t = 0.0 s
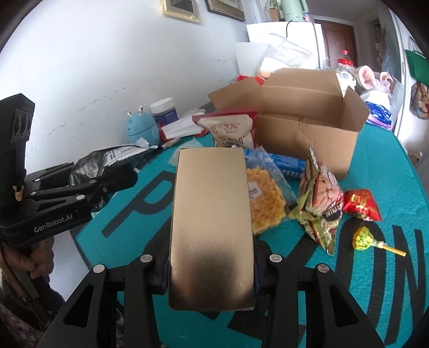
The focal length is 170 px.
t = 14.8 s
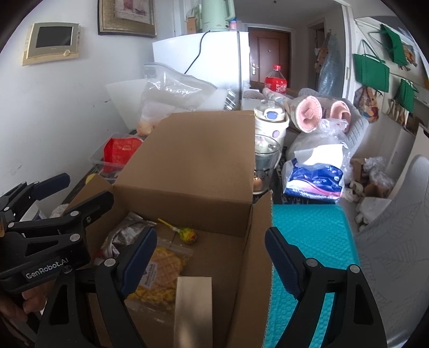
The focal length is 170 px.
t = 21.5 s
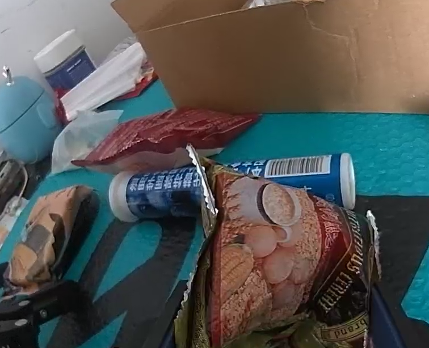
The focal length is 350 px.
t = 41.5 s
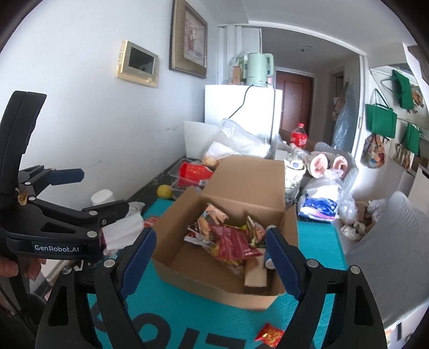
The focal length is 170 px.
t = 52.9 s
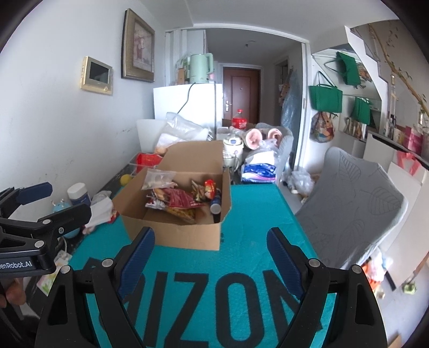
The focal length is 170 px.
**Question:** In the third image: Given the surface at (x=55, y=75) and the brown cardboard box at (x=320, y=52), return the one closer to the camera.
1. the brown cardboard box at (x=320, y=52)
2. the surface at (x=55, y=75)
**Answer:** 1. the brown cardboard box at (x=320, y=52)

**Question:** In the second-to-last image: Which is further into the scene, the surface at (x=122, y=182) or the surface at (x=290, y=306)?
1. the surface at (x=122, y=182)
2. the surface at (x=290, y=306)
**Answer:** 1. the surface at (x=122, y=182)

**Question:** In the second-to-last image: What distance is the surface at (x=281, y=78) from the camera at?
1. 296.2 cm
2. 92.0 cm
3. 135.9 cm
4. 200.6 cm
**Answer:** 1. 296.2 cm

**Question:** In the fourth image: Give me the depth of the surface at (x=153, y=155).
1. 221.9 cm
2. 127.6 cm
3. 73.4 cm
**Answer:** 3. 73.4 cm

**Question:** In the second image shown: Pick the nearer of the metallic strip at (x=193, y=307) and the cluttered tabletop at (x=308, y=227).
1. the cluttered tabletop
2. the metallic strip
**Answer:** 2. the metallic strip

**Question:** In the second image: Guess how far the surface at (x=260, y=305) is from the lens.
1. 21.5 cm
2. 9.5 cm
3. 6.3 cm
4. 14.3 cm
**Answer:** 2. 9.5 cm

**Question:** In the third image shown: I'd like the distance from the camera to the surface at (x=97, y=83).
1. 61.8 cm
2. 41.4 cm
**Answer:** 2. 41.4 cm

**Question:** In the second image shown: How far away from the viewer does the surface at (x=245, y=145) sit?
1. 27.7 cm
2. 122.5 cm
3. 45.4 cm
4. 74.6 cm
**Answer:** 1. 27.7 cm

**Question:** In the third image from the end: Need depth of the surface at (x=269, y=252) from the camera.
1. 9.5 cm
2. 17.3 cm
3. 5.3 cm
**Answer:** 1. 9.5 cm

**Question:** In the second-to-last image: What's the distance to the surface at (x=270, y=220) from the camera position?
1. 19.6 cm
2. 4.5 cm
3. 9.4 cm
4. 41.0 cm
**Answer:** 4. 41.0 cm

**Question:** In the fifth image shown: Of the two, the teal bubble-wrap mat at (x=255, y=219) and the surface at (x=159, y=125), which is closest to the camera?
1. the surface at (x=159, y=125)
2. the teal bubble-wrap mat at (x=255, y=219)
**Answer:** 2. the teal bubble-wrap mat at (x=255, y=219)

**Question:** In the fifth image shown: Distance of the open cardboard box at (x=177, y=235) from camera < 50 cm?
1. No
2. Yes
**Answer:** 2. Yes

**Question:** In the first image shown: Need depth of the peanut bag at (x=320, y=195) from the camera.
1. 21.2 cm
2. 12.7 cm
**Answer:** 2. 12.7 cm

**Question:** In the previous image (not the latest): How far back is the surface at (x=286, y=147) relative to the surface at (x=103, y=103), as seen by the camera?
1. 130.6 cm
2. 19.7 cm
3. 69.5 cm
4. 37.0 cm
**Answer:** 4. 37.0 cm

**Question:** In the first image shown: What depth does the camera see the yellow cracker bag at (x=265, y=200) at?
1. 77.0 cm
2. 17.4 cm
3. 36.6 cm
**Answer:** 2. 17.4 cm

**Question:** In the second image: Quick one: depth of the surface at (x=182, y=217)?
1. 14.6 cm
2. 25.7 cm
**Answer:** 2. 25.7 cm

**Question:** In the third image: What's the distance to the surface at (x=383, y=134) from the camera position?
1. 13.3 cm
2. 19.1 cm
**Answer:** 2. 19.1 cm

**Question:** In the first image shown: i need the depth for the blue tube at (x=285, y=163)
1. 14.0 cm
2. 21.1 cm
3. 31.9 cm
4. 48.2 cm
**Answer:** 2. 21.1 cm

